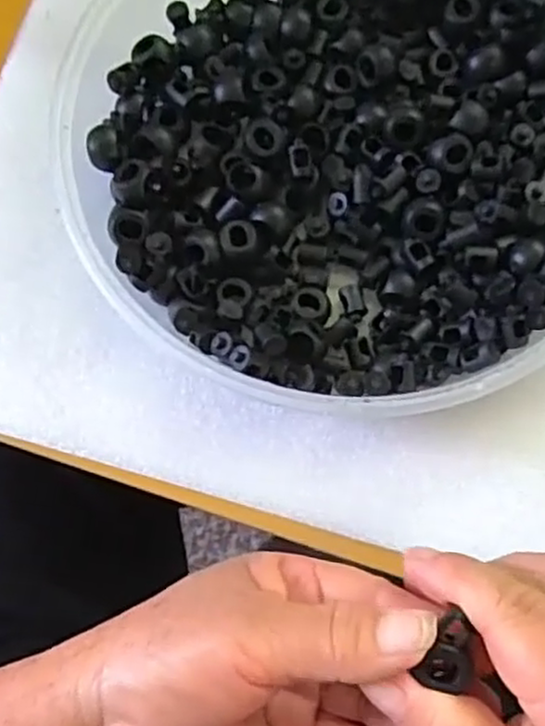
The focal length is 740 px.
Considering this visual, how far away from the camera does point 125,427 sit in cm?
30.1

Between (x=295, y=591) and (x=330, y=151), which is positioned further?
(x=330, y=151)

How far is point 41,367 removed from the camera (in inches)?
12.24

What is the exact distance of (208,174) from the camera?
32.0cm

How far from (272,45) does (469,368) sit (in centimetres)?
17.9

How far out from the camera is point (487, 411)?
299mm

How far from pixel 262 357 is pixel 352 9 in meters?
0.182

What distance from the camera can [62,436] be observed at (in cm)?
30.0

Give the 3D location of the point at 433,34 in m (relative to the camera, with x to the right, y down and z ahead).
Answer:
(0.074, -0.149, 0.354)

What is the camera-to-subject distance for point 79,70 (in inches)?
12.42

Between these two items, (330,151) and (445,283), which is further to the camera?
(330,151)

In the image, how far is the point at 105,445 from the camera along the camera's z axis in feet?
0.982

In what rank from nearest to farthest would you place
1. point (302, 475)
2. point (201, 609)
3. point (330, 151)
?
point (201, 609) < point (302, 475) < point (330, 151)

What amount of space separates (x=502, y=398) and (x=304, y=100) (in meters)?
0.155

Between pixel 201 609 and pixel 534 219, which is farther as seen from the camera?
pixel 534 219

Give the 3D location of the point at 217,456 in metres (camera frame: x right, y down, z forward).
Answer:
(-0.022, 0.038, 0.295)

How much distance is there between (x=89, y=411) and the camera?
304 mm

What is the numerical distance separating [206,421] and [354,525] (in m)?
0.073

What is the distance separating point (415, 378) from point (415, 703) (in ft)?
0.405

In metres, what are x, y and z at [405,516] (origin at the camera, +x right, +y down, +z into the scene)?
(0.053, 0.061, 0.286)

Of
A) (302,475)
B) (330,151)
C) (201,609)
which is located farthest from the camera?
(330,151)

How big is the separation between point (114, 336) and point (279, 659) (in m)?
0.166

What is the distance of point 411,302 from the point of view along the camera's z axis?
0.992ft
